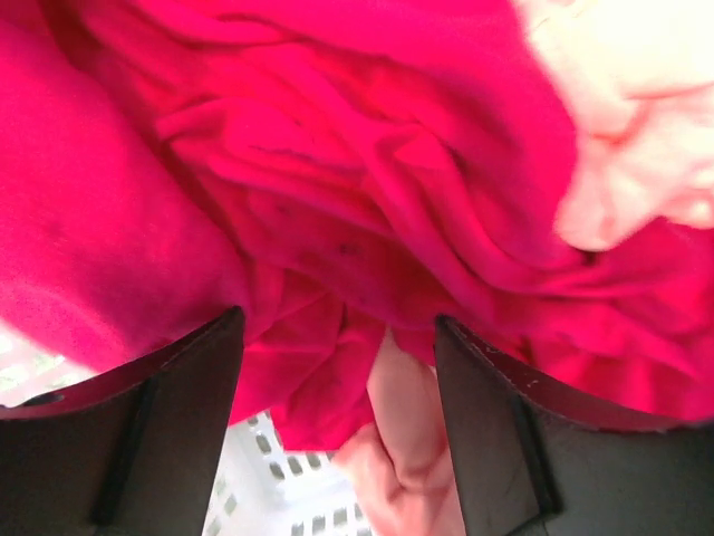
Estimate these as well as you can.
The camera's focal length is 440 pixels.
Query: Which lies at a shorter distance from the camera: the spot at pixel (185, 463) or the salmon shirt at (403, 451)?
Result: spot at pixel (185, 463)
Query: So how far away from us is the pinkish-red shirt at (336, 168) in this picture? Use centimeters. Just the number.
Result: 11.2
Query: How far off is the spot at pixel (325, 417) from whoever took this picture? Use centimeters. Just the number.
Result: 18.4
